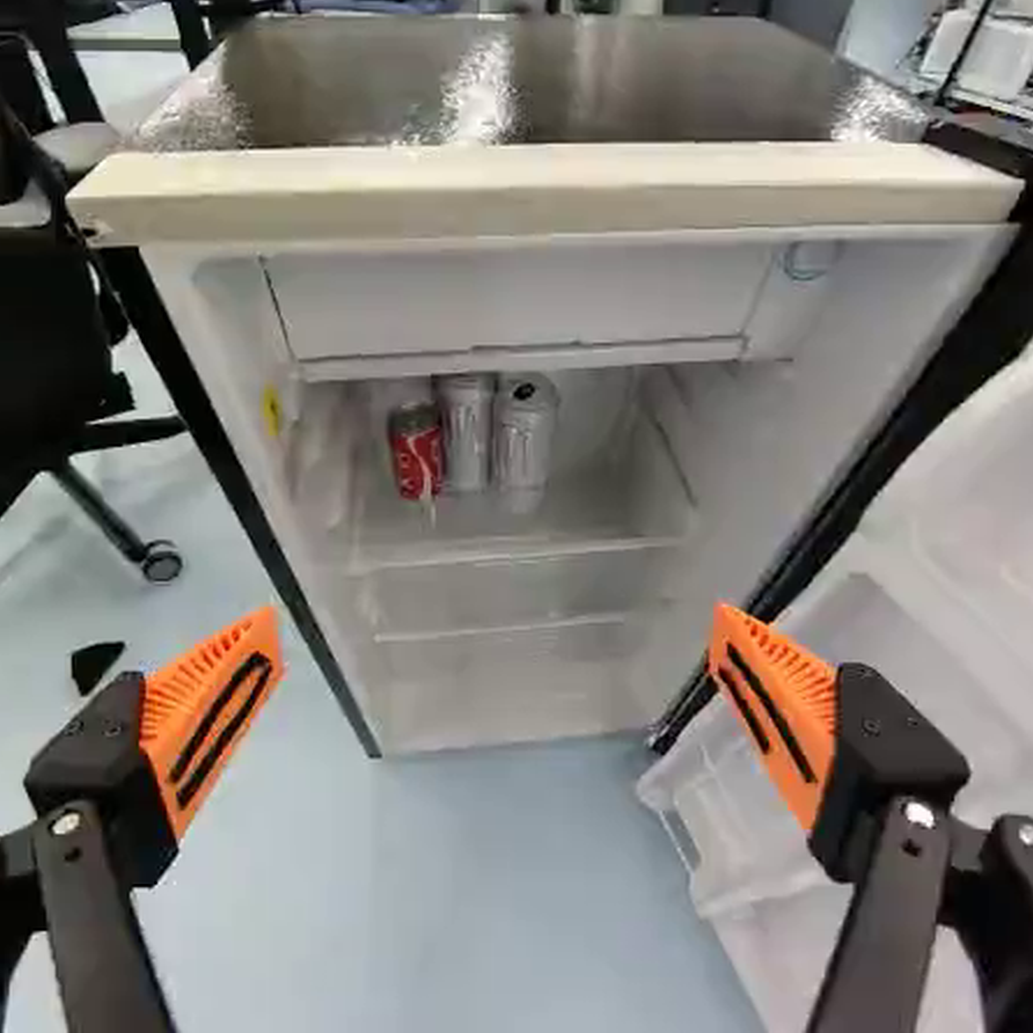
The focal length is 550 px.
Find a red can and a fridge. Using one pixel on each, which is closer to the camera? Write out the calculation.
Red can: pixel (420, 452), depth ~ 57.9 cm
Fridge: pixel (543, 195), depth ~ 23.6 cm
Compare the depths: 23.6 < 57.9
Answer: fridge
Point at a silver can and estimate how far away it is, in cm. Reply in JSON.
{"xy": [466, 434], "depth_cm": 57.5}
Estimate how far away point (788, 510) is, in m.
0.472
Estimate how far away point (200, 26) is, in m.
1.808
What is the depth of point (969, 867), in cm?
10.1
